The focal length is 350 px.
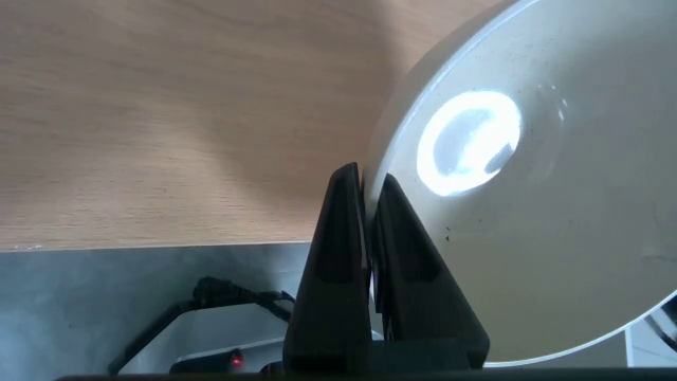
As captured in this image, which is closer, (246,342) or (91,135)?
(91,135)

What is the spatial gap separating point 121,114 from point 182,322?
2.700 feet

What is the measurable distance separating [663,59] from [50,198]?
224 mm

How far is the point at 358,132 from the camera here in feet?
0.612

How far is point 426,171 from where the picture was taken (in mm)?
152

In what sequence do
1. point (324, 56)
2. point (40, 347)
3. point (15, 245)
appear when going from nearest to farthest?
point (15, 245) < point (324, 56) < point (40, 347)

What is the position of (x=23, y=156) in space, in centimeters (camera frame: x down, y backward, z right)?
(-1.3, -11.3, -10.5)

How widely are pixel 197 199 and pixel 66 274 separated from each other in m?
0.817

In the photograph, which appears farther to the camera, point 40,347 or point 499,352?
point 40,347

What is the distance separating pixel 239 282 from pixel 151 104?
2.846 feet

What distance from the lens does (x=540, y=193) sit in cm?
16.2

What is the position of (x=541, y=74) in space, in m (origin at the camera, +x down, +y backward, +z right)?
(-0.048, -0.137, 0.082)

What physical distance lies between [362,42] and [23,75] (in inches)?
5.74

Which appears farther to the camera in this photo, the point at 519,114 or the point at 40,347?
the point at 40,347

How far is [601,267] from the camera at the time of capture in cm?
14.9

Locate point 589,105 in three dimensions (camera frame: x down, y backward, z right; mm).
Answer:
(-38, -145, 107)

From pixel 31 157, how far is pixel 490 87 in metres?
0.170

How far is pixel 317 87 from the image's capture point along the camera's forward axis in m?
0.173

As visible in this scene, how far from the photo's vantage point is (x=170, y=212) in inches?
5.41

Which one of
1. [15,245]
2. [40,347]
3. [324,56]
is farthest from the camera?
[40,347]

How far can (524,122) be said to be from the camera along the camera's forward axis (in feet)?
0.501

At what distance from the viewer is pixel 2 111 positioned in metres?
0.111

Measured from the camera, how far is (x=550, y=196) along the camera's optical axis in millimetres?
161
